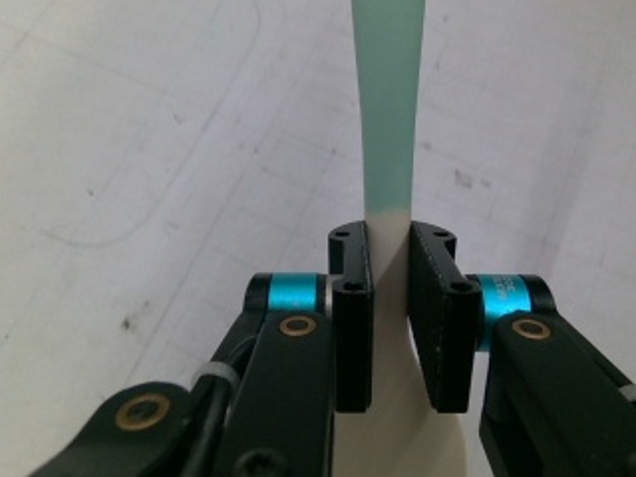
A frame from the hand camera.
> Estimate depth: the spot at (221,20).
20.8cm
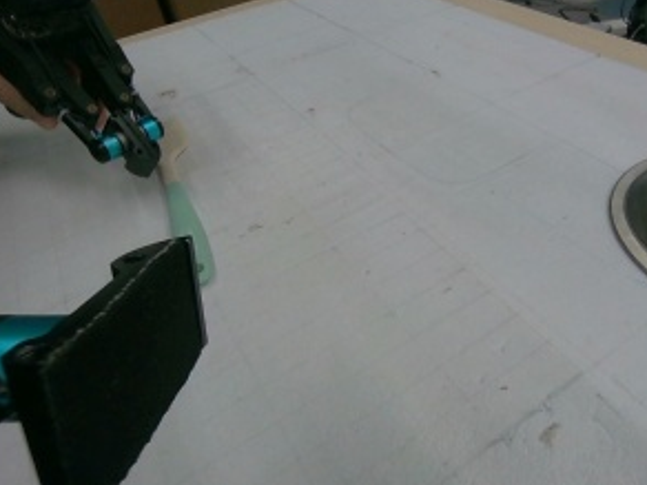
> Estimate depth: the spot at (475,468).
17.9cm
